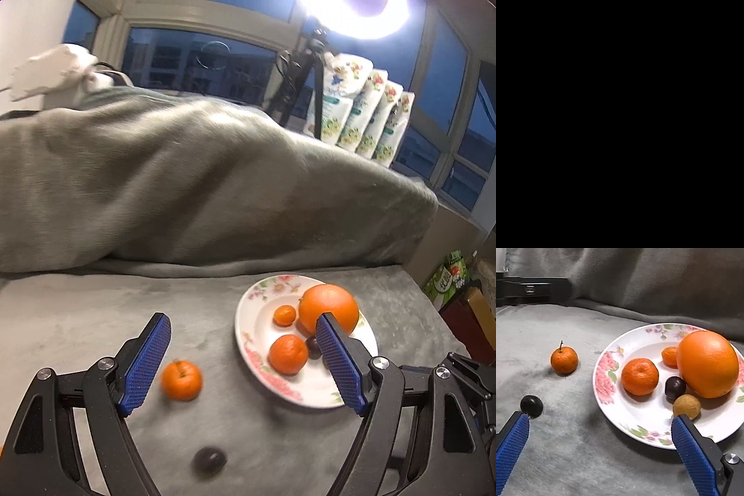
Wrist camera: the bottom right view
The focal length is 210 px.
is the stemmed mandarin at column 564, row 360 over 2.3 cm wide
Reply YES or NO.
YES
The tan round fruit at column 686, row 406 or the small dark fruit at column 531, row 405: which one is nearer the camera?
tan round fruit
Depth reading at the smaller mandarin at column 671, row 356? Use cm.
23.6
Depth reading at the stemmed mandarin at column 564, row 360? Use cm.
25.9
